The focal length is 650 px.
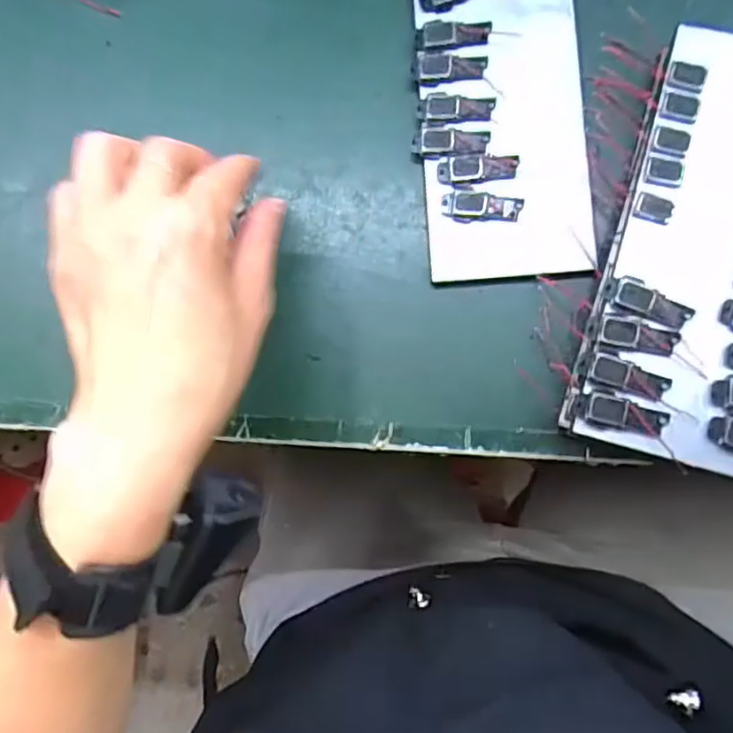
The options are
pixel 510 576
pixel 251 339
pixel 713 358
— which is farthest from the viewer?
pixel 510 576

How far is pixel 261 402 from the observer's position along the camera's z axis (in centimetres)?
33.5

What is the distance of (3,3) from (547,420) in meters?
0.38

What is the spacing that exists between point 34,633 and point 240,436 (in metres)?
0.12

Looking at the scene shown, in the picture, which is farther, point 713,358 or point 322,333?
point 322,333

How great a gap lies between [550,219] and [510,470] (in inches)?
21.57

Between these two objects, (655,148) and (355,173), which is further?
(355,173)

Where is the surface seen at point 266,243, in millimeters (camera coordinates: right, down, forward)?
(-44, -54, 285)

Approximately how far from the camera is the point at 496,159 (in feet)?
1.07

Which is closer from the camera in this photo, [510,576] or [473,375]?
[473,375]

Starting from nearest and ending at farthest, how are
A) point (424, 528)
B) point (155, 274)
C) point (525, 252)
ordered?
point (155, 274), point (525, 252), point (424, 528)

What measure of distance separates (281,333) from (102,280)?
0.11 m

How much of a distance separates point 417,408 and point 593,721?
150mm

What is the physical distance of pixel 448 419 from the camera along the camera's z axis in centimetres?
32.2

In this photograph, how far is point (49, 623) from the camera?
24.3 cm

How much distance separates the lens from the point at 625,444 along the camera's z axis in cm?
29.2

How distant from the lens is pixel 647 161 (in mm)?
303

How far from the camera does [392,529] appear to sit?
0.49m

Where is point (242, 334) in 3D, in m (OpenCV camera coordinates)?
(-0.049, -0.013, 0.254)

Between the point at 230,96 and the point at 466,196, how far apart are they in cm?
14.4

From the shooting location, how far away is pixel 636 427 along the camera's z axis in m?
0.29

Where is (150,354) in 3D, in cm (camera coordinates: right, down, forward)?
(-7.8, -0.4, 23.4)

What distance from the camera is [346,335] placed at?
33.5 centimetres
